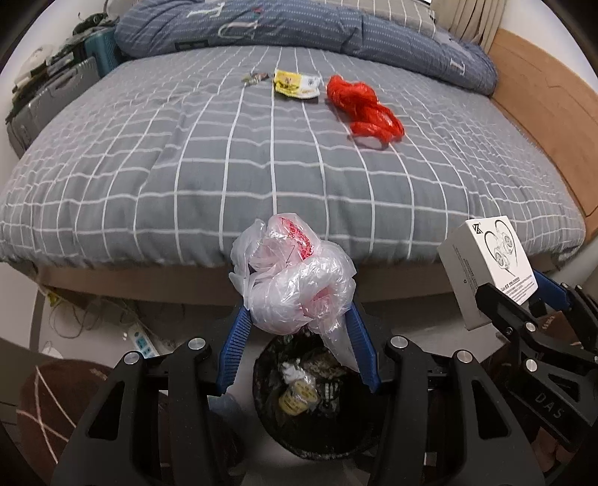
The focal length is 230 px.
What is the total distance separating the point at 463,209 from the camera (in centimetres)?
22.9

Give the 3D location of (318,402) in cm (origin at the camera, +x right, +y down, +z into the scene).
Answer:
(5.7, 40.2, 48.9)

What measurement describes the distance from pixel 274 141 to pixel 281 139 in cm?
1.0

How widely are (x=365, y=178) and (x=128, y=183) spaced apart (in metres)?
0.252

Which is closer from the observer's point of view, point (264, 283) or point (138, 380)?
point (138, 380)

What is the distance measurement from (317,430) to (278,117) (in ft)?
1.919

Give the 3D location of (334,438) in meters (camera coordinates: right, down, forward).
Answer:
(0.073, 0.373, 0.324)

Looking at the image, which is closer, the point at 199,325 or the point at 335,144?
the point at 335,144

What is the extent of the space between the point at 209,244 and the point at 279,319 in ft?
0.436

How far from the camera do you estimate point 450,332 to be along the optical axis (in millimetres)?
660

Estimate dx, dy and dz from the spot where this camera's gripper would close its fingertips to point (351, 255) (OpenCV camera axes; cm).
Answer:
(5.5, -2.5, 9.5)

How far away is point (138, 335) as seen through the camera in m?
0.538

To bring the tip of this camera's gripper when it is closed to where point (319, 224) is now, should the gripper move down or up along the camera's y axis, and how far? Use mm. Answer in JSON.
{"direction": "up", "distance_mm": 54}

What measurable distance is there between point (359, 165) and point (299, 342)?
0.332m

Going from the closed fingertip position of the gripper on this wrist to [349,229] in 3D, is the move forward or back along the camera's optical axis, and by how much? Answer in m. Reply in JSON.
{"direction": "forward", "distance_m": 0.084}

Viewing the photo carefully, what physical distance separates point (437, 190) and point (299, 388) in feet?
1.631

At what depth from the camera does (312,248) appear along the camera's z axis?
0.377 feet

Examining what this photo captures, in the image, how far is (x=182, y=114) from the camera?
0.256m

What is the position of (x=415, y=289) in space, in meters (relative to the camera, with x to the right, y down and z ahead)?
(0.229, 0.084, 0.396)

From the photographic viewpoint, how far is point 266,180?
20.7 centimetres

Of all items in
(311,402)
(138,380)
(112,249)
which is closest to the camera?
(138,380)

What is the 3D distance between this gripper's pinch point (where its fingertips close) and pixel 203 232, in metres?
0.120

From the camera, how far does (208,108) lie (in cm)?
26.3

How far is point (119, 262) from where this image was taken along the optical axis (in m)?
0.206

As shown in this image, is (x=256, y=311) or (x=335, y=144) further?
(x=335, y=144)

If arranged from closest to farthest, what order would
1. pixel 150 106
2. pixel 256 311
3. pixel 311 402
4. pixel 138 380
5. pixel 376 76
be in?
pixel 138 380
pixel 256 311
pixel 150 106
pixel 311 402
pixel 376 76

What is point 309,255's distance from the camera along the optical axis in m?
0.111
